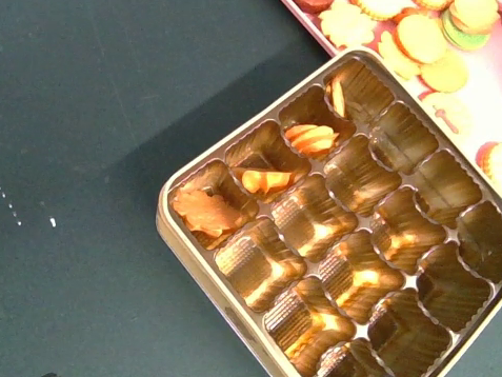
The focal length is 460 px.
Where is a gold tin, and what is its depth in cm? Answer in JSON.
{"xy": [376, 258], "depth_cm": 28.1}
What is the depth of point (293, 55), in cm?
36.2
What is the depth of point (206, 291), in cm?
28.4
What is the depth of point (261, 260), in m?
0.285
